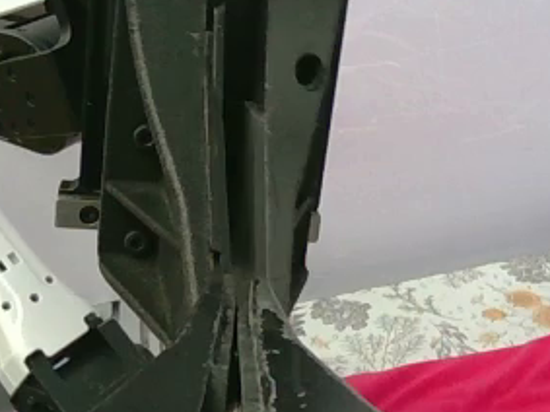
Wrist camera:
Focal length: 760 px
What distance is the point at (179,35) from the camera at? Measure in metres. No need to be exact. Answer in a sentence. The estimated depth of the point at (179,35) from the camera is 0.18 m.
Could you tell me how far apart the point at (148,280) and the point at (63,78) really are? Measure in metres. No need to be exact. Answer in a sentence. The Euclidean distance from the point at (148,280) to the point at (63,78) measures 0.14 m.
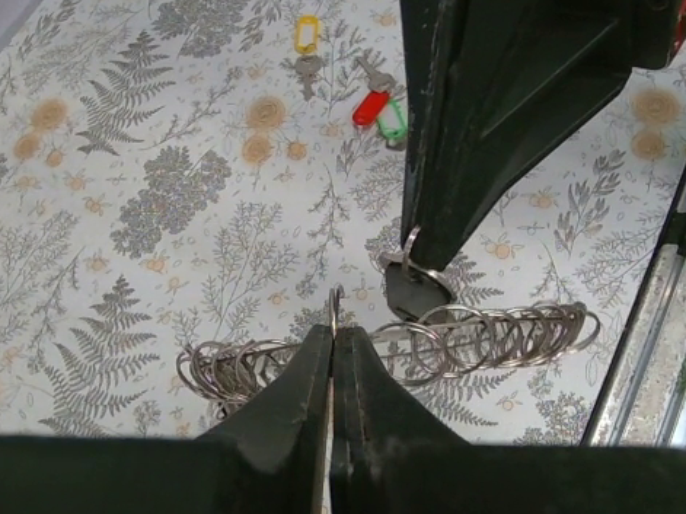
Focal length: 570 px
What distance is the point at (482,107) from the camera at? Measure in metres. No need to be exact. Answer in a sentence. The estimated depth of the point at (482,107) from the camera is 0.13 m.
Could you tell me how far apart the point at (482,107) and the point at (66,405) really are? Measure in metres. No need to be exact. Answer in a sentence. The Euclidean distance from the point at (482,107) to the point at (66,405) measures 0.46 m.
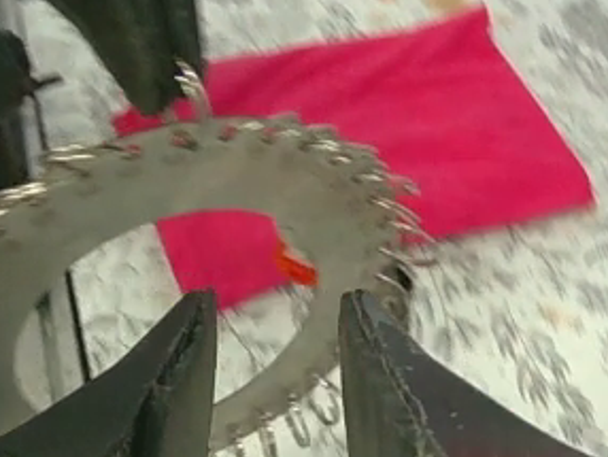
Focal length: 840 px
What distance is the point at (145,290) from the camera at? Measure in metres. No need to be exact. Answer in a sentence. The estimated depth of the point at (145,290) from the camera is 0.52 m.
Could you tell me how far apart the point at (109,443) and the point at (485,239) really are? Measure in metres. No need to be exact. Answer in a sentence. The Euclidean distance from the point at (109,443) to the point at (485,239) measures 0.49 m.
